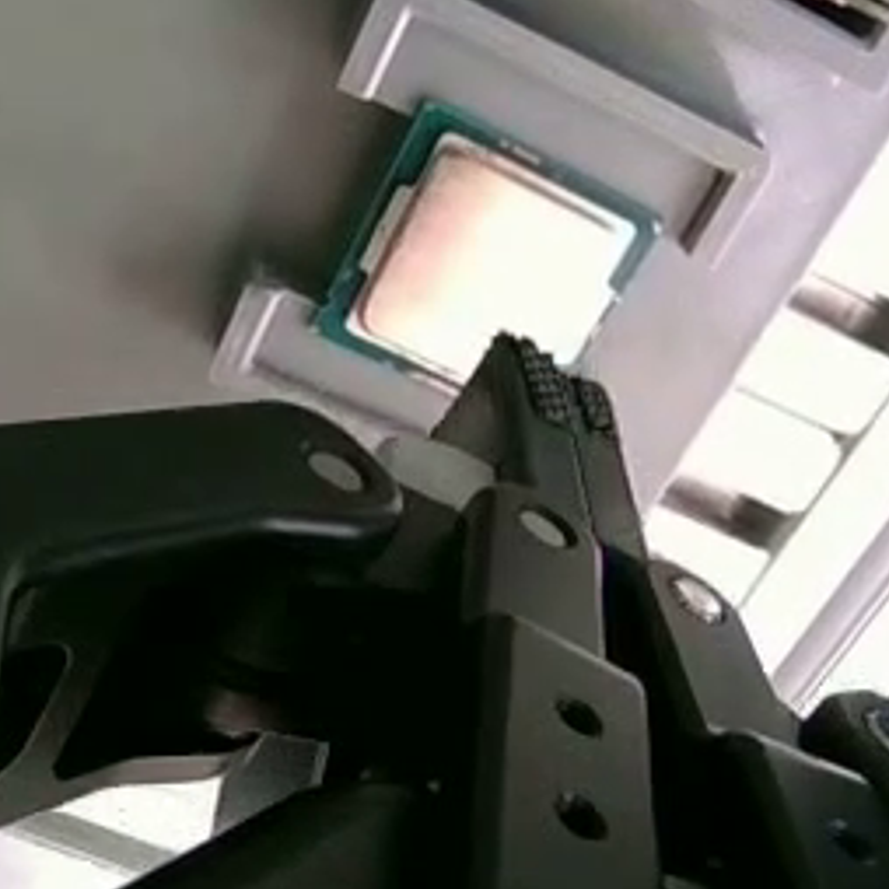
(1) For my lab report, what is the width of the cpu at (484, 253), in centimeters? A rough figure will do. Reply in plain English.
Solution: The physical width of the cpu at (484, 253) comes out to 4 cm.
